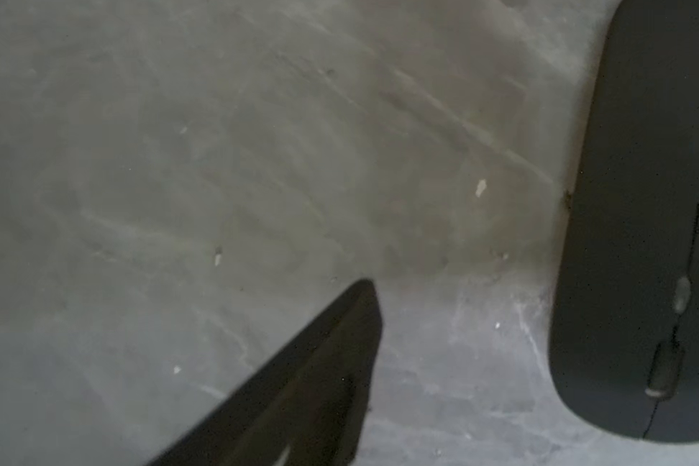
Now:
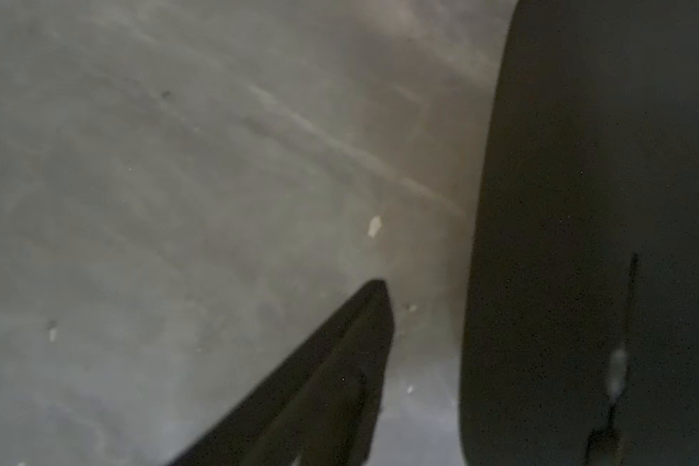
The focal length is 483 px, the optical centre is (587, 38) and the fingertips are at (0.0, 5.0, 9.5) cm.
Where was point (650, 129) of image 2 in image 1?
out of view
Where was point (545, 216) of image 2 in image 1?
[620, 183]
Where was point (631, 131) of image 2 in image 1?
[690, 121]
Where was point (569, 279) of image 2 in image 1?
[635, 236]
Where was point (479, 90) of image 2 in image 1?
[570, 85]
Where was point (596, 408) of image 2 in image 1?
[664, 324]
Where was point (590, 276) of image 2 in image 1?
[652, 234]
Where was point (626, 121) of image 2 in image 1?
[686, 114]
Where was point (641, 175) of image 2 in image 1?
[695, 157]
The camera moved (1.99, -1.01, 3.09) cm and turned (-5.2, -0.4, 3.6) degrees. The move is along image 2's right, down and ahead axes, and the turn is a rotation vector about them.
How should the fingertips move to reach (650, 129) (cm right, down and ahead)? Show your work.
Match in image 1: out of view, so can't triangulate
Estimated depth ~ 9.7 cm
Right of the camera = (x - centre x) * depth / focal length = (650 - 587) * 9.7 / 483 = 1.3 cm
Down from the camera = (y - centre y) * depth / focal length = (129 - 38) * 9.7 / 483 = 1.8 cm
Offset = (right, down, depth) - fingertips = (1.3, 1.8, 9.7) - (0.0, 5.0, 9.5) = (1.3, -3.2, 0.2) cm
Between the fingers? no
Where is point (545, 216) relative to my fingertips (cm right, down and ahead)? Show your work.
Match in image 1: (620, 183)
Lens distortion: small
Without the rotation = (620, 183) rotated by (5.2, 0.4, -3.6) degrees = (630, 134)
Disparity in x = 630 - 545 = 85 px
Pixels from centre = 630 - 587 = 43 px
Depth = (focal length * move right - pixels from centre * move ahead) / disparity = (483 * 1.99 - 43 * 3.09) / 85 = (961.17 - 132.87) / 85 = 828.3 / 85 = 9.7 cm
Right of the camera ~ -0.9 cm
Down from the camera ~ 3.4 cm
Offset = (right, down, depth) - fingertips = (-0.9, 3.4, 9.7) - (0.0, 5.0, 9.5) = (-0.9, -1.6, 0.2) cm
Between the fingers? maybe
